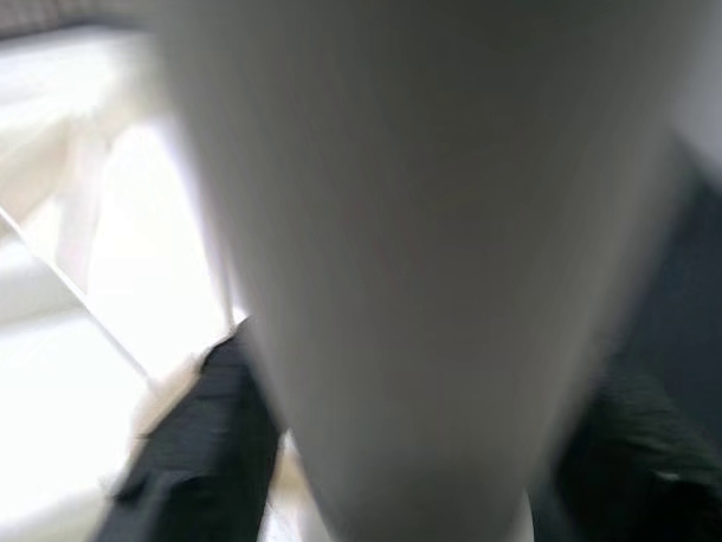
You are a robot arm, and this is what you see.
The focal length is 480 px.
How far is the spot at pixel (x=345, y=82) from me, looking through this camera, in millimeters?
42
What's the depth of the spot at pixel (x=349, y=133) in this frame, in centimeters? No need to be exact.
4
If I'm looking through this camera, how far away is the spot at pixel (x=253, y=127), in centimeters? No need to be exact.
5
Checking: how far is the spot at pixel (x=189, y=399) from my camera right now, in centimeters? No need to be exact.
7
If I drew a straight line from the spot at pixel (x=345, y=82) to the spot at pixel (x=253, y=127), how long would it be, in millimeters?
11
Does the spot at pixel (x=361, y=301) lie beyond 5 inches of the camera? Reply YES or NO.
NO
